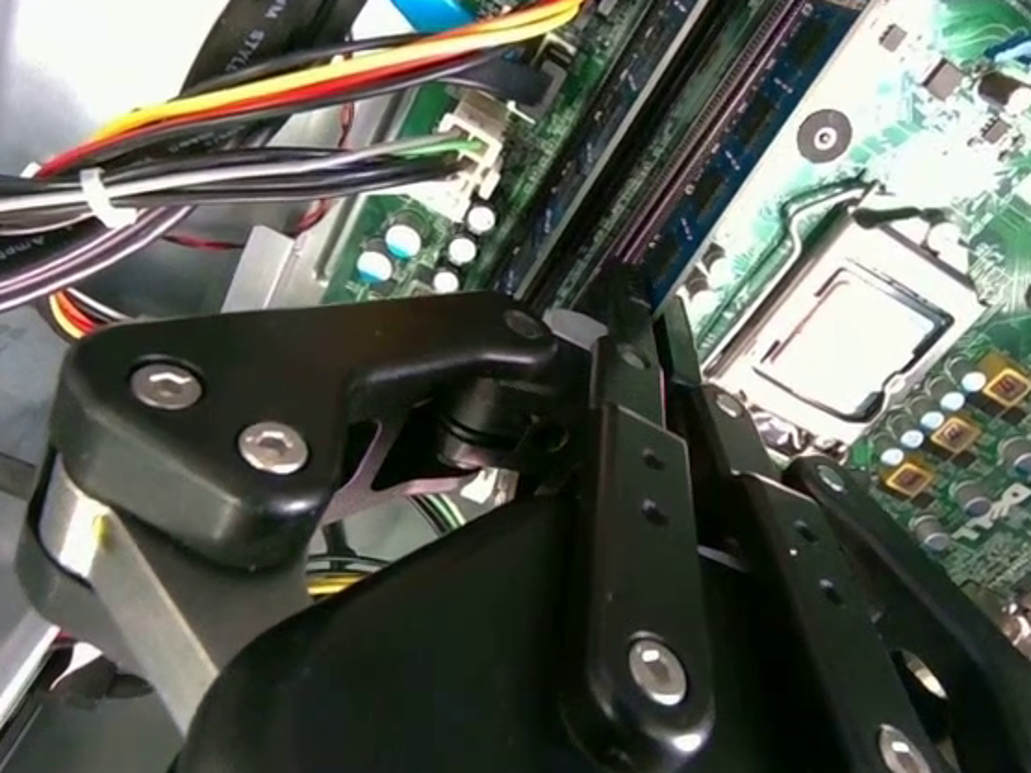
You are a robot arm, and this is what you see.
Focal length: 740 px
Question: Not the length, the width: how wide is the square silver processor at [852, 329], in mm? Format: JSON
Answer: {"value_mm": 54}

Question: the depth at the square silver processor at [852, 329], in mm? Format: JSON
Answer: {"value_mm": 180}

